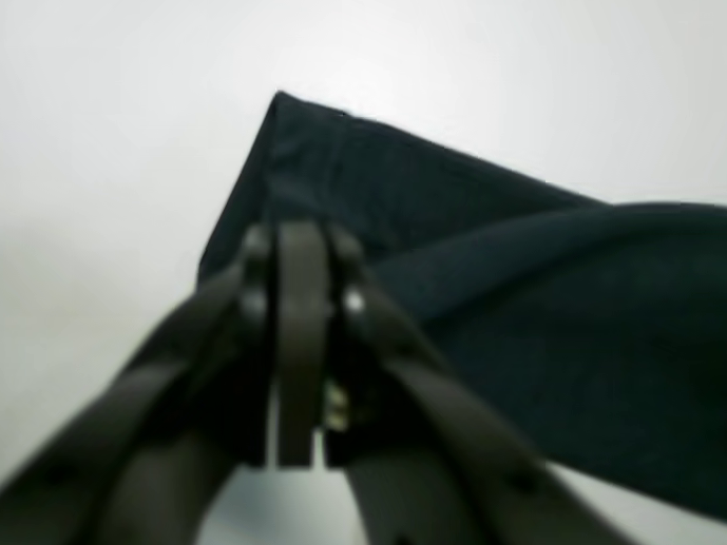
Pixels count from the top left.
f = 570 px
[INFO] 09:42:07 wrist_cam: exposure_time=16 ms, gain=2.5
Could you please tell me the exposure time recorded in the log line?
The recorded exposure time is 16 ms.
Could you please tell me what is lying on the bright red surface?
The surface is whitish, not red; cloth lies on it
Give me the depth of pixel (569, 404). Give it in cm. A rough figure will do. Don't use digits.
Eighteen centimetres
From this vantage point, how far off is the t-shirt @ (655, 354) (cm)? A rough figure will do. Don't use digits.
Eighteen centimetres
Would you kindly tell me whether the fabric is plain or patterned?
Plain, with no visible pattern
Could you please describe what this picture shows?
A piece of dark fabric lies folded on a pale surface, with a blurry dark gripper in front of it.
How much distance separates the camera from pixel (147, 289) (cm)? A rough figure will do. Don't use digits.
Seventeen centimetres
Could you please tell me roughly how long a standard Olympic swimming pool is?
A standard Olympic swimming pool is 50 metres long.
